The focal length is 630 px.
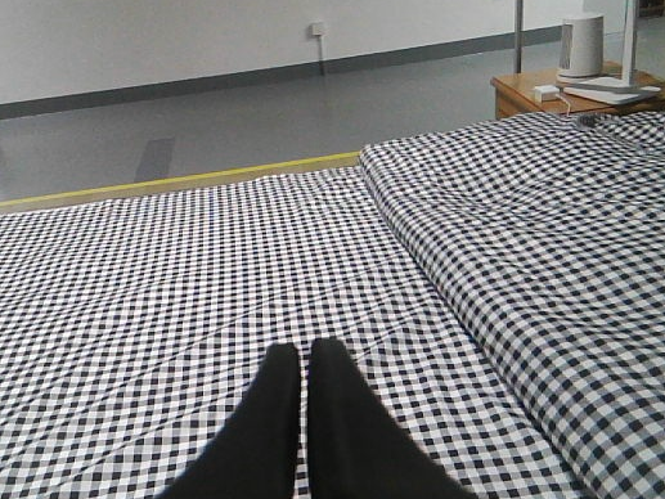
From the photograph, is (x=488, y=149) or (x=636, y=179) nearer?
(x=636, y=179)

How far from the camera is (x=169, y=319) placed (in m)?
0.996

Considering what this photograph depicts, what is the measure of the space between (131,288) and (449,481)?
1.087 metres

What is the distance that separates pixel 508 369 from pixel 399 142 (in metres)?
0.774

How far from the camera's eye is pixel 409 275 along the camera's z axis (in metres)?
1.040

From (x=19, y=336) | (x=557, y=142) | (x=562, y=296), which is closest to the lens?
(x=562, y=296)

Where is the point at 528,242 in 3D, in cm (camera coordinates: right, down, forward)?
(28.9, -1.1, 95.8)

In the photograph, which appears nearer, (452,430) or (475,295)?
(452,430)

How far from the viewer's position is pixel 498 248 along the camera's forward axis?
0.950m

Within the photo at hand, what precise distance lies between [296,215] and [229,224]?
13.8 cm

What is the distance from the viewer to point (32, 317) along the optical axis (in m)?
1.050

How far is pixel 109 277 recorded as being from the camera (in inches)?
45.17

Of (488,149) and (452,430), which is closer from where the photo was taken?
(452,430)

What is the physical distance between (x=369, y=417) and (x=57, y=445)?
78.7 centimetres

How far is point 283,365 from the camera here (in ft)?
0.348

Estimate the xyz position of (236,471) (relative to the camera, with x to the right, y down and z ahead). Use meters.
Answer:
(-0.011, 0.026, 0.076)

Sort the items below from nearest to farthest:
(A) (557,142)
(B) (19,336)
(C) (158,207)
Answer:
(B) (19,336), (A) (557,142), (C) (158,207)

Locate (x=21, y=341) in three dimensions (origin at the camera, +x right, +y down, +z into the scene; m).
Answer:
(-0.486, 0.144, 0.988)

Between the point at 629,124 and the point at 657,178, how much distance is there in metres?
0.421

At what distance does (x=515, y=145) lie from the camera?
1285mm

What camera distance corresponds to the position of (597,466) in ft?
2.017

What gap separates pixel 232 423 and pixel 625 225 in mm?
967

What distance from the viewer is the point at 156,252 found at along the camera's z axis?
1217mm
